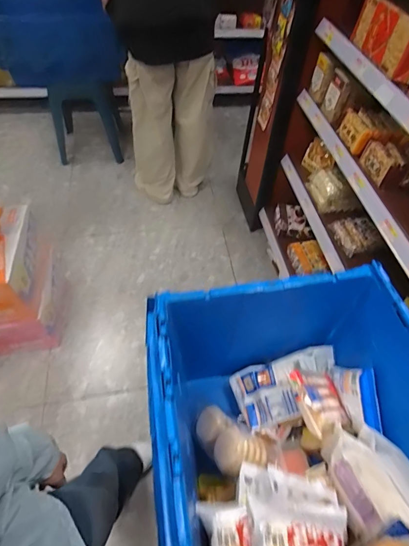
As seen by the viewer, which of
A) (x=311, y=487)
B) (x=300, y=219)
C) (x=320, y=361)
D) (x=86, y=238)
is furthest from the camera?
(x=86, y=238)

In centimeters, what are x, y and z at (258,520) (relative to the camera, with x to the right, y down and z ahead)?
(7.0, 31.7, 45.2)

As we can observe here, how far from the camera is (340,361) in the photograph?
2.475ft

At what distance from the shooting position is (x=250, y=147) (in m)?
1.81

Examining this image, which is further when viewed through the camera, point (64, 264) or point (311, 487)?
point (64, 264)

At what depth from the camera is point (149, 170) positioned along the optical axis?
197.9 cm

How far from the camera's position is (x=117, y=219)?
1949 millimetres

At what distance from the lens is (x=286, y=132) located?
1493 mm

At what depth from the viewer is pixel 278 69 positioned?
127.0 cm

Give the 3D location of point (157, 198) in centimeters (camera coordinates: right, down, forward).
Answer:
(-28.3, -45.0, 203.4)

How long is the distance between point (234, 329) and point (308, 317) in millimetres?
159

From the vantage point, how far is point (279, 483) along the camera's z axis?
1.741 ft

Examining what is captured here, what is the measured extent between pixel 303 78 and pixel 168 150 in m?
0.79

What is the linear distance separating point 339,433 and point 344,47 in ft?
3.56

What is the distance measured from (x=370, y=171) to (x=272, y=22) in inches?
30.95

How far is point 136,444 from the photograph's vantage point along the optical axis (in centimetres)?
117.3

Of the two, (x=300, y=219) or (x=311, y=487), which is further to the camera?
(x=300, y=219)

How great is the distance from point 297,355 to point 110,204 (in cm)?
167.3

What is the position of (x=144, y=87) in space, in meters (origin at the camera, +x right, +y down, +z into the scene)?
(-0.260, -0.808, 1.459)

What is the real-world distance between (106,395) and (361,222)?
1143mm

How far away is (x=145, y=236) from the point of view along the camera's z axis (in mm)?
1917

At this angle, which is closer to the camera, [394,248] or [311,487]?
[311,487]

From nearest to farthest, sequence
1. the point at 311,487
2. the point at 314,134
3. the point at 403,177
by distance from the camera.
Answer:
the point at 311,487
the point at 403,177
the point at 314,134
